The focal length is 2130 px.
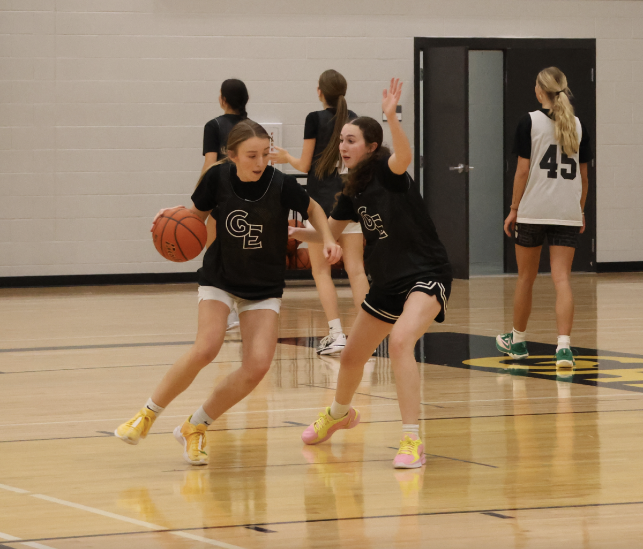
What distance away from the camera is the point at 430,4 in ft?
77.6

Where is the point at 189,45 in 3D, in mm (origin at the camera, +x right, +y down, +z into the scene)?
(-1386, -2404, 22312)

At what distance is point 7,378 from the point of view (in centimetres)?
1103

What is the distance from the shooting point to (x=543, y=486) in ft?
21.8

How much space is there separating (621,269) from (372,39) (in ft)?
14.4

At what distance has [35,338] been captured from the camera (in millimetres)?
14156

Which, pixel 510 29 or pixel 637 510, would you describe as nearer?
pixel 637 510

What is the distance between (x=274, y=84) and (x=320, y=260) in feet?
33.3

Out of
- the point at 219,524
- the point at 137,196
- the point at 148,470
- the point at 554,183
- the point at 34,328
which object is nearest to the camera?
the point at 219,524

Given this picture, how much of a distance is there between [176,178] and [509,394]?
12856mm

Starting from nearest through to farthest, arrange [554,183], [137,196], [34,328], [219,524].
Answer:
[219,524] < [554,183] < [34,328] < [137,196]

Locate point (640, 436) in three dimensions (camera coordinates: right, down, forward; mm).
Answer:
(1209, 614, 8055)

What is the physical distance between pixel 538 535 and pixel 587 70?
63.7 ft

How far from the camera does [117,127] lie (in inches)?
868

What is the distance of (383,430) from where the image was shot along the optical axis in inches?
335

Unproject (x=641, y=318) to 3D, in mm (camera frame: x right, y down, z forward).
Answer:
(2368, 327, 15727)

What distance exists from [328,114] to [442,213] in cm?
1076

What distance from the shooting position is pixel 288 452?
777 centimetres

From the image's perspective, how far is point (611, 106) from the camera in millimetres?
24859

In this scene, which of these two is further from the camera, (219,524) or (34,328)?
(34,328)

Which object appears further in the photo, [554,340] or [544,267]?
[544,267]

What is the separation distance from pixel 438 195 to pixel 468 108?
1.03m

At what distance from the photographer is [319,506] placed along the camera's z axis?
6238 millimetres
